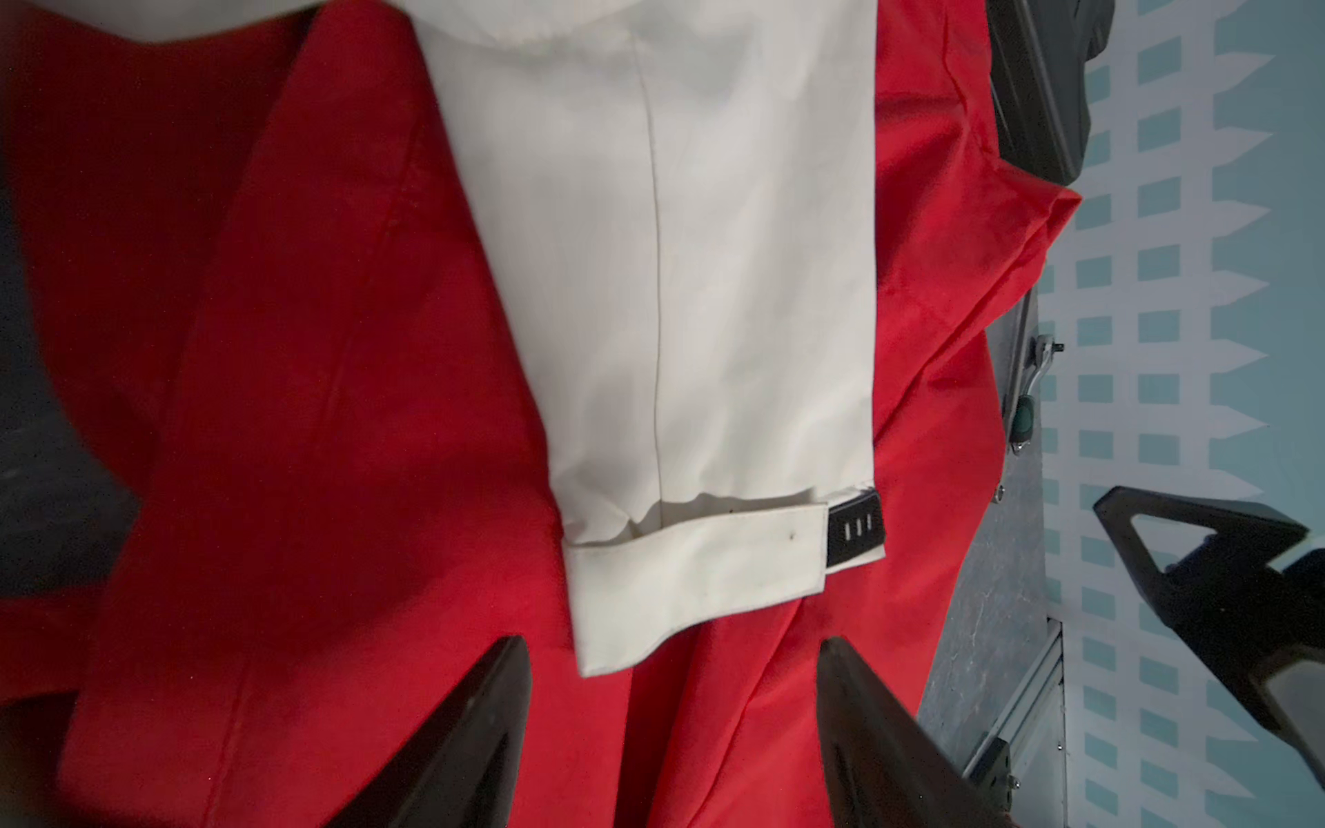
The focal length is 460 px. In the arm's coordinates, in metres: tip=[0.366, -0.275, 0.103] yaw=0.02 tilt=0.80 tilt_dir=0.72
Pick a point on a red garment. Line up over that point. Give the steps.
Red garment: pixel (283, 363)
Going straight down, the gripper lands at: (587, 607)
Error right in the image ≈ -0.063 m
Error up in the image ≈ 0.058 m
Image right, in the arm's axes = (cos(yaw), sin(yaw)) = (cos(0.02), sin(0.02)) = (1.000, 0.020)
Image up, in the arm's axes = (-sin(yaw), cos(yaw)) = (-0.020, 1.000)
Move = error right × image right + error up × image up = -0.063 × (1.000, 0.020) + 0.058 × (-0.020, 1.000) = (-0.064, 0.057) m
Target = tip + move = (0.366, -0.275) + (-0.064, 0.057) = (0.302, -0.218) m
Distance to move = √((-0.064)² + 0.057²) = 0.086 m
Lined up before moving (within 0.02 m)? 0.086 ≥ 0.02, so no
